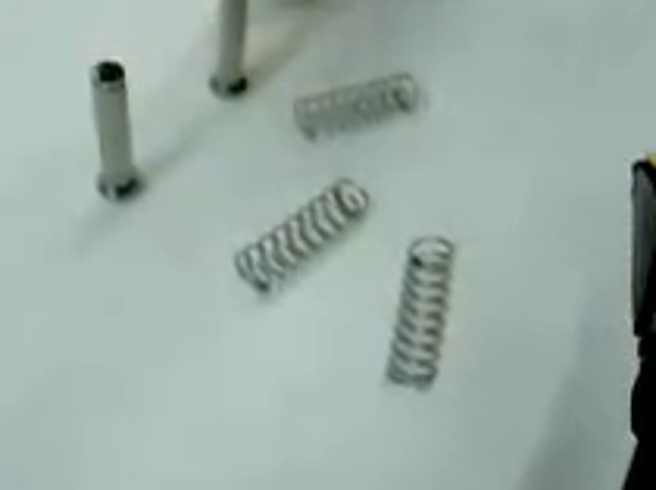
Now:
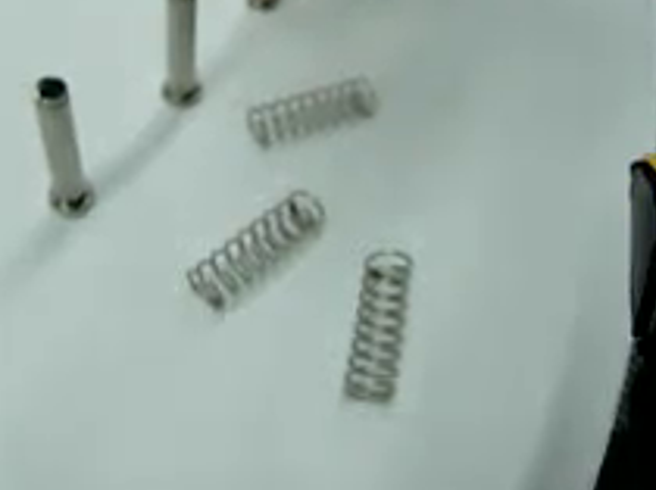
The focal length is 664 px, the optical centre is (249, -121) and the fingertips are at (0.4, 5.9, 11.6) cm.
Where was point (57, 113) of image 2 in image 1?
[114, 98]
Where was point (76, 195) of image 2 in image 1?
[124, 181]
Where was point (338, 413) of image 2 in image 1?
[381, 396]
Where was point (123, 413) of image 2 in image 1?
[167, 393]
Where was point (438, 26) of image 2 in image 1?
[483, 25]
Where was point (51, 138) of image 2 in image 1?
[105, 123]
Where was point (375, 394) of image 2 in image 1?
[417, 377]
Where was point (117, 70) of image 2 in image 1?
[162, 62]
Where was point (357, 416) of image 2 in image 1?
[399, 399]
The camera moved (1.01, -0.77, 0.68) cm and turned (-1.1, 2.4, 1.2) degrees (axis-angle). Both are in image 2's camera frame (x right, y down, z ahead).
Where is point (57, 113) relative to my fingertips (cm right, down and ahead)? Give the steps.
Same point in image 1: (114, 98)
Lens distortion: too large to triangulate
Estimated depth ~ 19.1 cm
Right of the camera ~ -5.9 cm
Down from the camera ~ 7.3 cm
From the fingertips = (right, down, depth) - fingertips = (-5.9, 7.3, 19.1) - (0.4, 5.9, 11.6) = (-6.3, 1.4, 7.5) cm
Between the fingers? no
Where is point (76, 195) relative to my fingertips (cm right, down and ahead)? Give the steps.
Same point in image 1: (124, 181)
Lens distortion: too large to triangulate
Estimated depth ~ 21.3 cm
Right of the camera ~ -6.2 cm
Down from the camera ~ 11.3 cm
From the fingertips = (right, down, depth) - fingertips = (-6.2, 11.3, 21.3) - (0.4, 5.9, 11.6) = (-6.6, 5.4, 9.7) cm
Between the fingers? no
